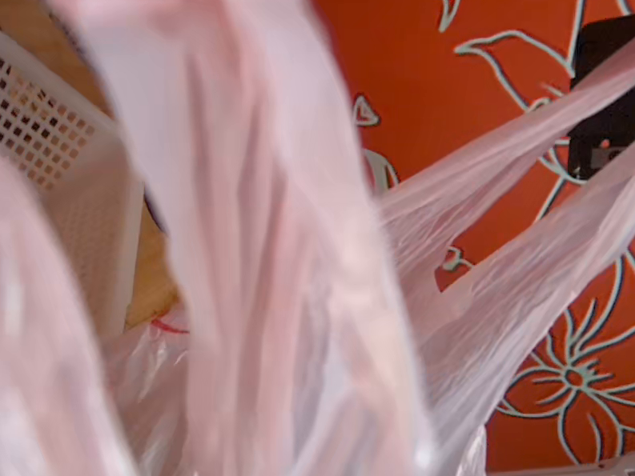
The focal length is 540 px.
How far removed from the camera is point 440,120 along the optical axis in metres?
0.72

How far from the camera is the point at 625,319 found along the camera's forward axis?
73.6 centimetres

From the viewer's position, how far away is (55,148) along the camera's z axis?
0.49m

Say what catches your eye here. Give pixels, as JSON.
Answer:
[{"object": "bag", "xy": [28, 238]}]

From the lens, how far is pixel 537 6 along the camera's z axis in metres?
0.67

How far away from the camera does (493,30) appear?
0.68 metres

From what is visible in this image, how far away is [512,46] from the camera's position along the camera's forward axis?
0.68m

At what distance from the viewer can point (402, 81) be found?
0.72 m
